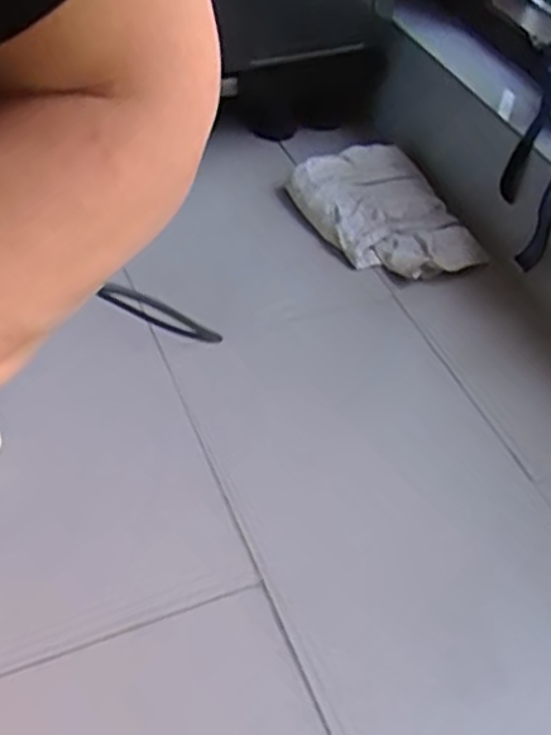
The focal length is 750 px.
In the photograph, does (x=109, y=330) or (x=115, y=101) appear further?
(x=109, y=330)

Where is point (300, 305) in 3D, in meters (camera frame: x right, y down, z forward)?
(0.032, -0.081, 0.993)

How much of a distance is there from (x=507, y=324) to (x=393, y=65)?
16.52 inches

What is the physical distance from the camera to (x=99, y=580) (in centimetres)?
66.2

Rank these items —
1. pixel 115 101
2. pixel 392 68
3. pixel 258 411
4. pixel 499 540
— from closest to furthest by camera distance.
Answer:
1. pixel 115 101
2. pixel 499 540
3. pixel 258 411
4. pixel 392 68

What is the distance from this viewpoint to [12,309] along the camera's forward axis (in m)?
0.247

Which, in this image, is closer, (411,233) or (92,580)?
(92,580)

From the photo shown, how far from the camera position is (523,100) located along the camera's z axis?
0.998 meters

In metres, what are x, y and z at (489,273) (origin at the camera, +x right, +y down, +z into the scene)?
(0.277, -0.121, 0.977)

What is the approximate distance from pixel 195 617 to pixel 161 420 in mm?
211

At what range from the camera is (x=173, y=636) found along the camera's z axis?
0.641m

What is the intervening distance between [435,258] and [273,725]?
1.926 ft

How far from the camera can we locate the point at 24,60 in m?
0.239

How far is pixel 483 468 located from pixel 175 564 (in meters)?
0.348

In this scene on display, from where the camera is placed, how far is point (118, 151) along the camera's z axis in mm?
246

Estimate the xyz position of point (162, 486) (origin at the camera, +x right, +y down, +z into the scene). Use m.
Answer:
(-0.108, 0.114, 0.720)

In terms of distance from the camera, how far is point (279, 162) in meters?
1.101

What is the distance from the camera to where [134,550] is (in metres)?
0.678

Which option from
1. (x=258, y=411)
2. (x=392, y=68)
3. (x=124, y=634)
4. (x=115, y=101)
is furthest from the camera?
(x=392, y=68)

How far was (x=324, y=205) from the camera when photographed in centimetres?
100.9

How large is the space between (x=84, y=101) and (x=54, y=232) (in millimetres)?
42

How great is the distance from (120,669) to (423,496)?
37.7cm
